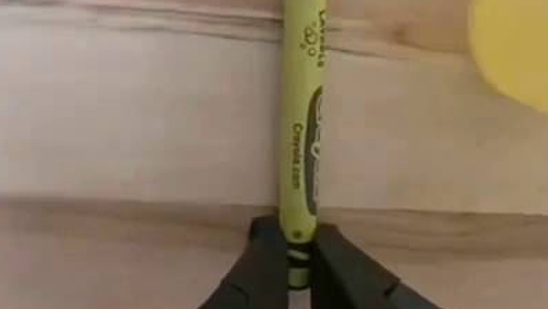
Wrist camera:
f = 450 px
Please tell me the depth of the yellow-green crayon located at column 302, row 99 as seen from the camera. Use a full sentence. The distance between the lens and the yellow-green crayon located at column 302, row 99 is 0.097 meters.
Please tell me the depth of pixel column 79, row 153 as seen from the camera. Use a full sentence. The distance between the lens and pixel column 79, row 153 is 0.100 meters.
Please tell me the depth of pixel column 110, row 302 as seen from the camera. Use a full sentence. The distance between the lens and pixel column 110, row 302 is 0.110 meters.
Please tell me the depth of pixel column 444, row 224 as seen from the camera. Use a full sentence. The distance between the lens and pixel column 444, row 224 is 0.115 meters.
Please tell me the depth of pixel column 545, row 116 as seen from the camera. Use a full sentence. The distance between the lens and pixel column 545, row 116 is 0.111 meters.
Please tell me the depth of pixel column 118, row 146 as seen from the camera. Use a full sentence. The distance between the lens and pixel column 118, row 146 is 0.101 meters.
